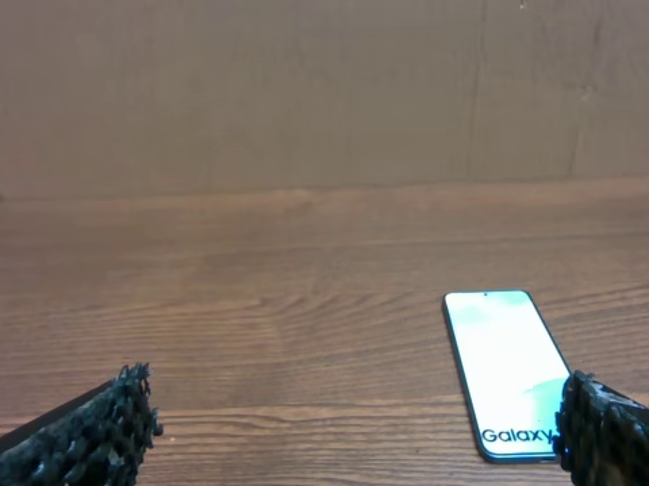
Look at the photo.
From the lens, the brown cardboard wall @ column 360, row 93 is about 21.9 inches away.
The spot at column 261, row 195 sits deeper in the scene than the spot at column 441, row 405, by 12.6 inches.
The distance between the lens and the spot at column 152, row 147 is 23.7 inches.
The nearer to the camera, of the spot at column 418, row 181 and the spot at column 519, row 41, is the spot at column 519, row 41.
